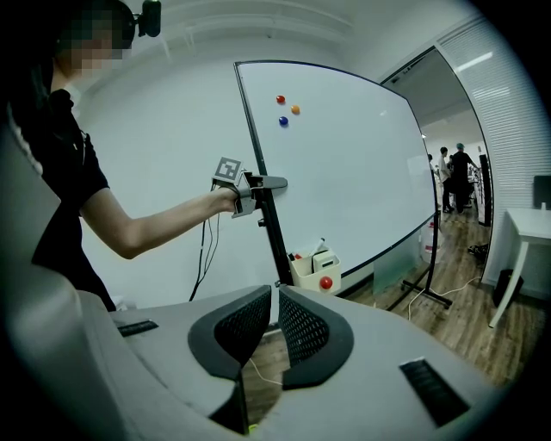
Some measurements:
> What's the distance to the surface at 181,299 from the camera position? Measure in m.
0.802 m
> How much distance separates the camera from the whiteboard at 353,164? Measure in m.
0.405 m
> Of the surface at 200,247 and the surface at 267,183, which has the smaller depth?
The surface at 267,183
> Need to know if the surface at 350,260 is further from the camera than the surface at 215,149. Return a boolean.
False
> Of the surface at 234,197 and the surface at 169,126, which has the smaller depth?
The surface at 234,197
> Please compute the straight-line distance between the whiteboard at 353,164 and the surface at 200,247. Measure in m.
1.025 m
